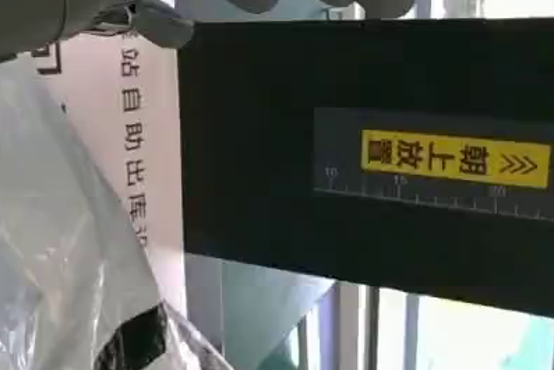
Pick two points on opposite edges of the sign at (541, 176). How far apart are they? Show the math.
Real size: about 4.5 cm
Opposite edges: (536, 220), (548, 123)
Size in the image = sqrt((548 - 536)^2 + (220 - 123)^2) = 98 px
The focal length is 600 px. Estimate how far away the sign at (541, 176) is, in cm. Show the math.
Depth = focal length * real size / size in the image = 600 * 4.5 / 98 = 27.6 cm
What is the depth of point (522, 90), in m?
0.269
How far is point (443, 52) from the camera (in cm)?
28.3
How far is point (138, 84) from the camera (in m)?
0.324
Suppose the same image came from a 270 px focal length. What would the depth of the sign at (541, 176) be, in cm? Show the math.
Depth = focal length * real size / size in the image = 270 * 4.5 / 98 = 12.4 cm
